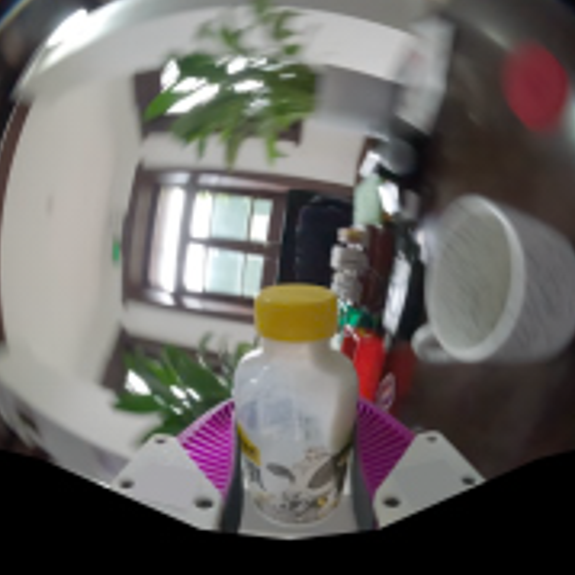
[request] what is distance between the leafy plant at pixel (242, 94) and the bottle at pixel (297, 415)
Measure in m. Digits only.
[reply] 0.615
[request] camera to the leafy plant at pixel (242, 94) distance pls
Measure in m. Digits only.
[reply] 0.492
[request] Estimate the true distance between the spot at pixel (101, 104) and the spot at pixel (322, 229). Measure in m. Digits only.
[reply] 3.191
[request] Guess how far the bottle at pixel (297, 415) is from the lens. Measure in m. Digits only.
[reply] 0.097
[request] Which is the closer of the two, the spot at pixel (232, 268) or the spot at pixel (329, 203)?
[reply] spot at pixel (329, 203)
